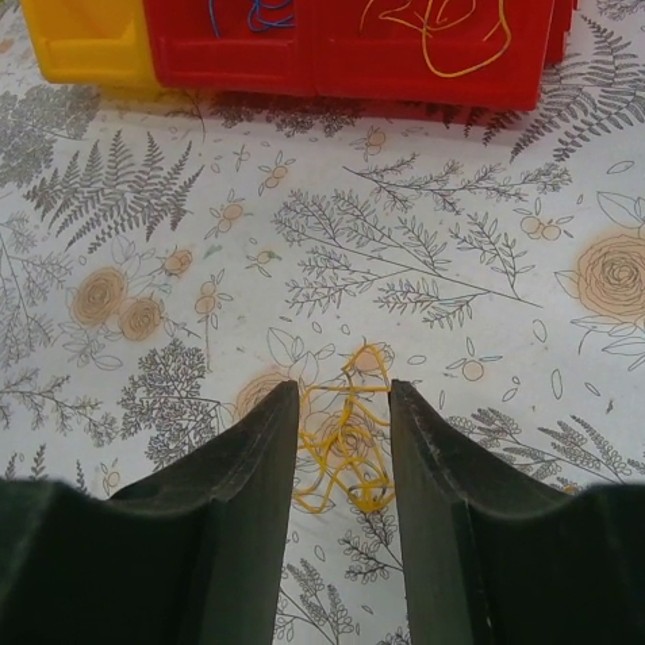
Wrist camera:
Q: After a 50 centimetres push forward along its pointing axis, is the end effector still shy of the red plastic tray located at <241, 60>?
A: no
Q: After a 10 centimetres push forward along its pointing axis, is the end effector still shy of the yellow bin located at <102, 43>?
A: yes
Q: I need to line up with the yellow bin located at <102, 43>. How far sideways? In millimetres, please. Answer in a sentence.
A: I need to move sideways to line up with the yellow bin located at <102, 43>, and the move is 167 millimetres left.
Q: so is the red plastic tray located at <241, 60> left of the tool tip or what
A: yes
